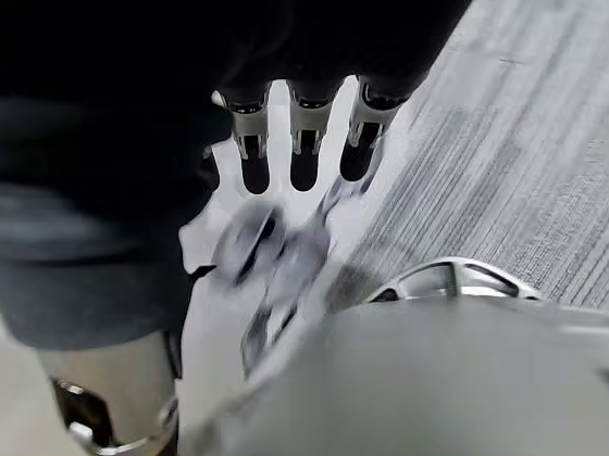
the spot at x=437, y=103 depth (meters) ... 0.562
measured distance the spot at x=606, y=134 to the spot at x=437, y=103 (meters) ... 0.230
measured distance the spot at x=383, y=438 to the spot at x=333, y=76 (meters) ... 0.138
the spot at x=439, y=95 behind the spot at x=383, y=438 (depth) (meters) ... 0.428
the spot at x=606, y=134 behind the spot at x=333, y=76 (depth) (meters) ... 0.414
